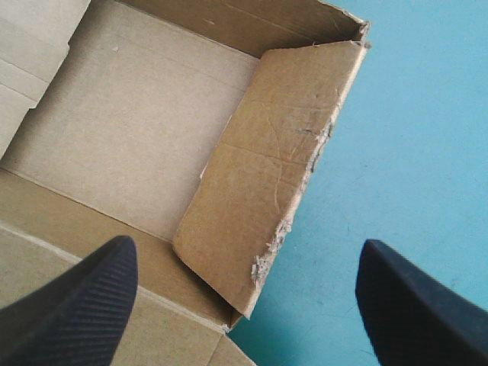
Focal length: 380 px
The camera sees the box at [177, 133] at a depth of 31cm.
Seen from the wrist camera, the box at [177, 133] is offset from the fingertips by 6cm left.
